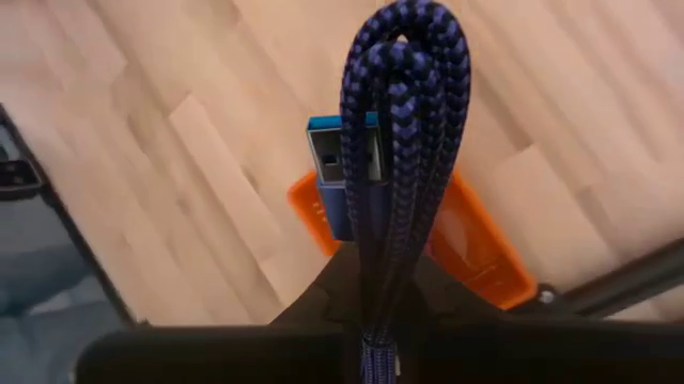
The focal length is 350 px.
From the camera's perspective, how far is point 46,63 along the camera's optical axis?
418 millimetres

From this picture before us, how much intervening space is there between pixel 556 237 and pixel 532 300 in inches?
2.18

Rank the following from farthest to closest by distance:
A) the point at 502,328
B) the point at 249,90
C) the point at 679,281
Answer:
the point at 249,90
the point at 679,281
the point at 502,328

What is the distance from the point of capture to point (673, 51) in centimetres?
24.8

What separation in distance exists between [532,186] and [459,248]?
7.9 centimetres

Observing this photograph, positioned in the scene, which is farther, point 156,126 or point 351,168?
point 156,126

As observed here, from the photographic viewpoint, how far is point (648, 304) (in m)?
0.262

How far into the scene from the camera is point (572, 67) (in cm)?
26.6

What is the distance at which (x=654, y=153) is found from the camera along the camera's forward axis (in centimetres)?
25.8

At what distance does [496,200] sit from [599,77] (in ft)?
0.391

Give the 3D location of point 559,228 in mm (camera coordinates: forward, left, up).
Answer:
(282, -181, -28)

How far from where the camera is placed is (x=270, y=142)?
34.5cm

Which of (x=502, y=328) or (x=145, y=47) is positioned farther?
(x=145, y=47)

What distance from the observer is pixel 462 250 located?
0.967ft

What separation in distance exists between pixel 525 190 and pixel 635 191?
77mm

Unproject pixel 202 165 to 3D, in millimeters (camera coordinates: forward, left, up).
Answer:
(371, 147, 31)

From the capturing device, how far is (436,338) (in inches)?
2.38
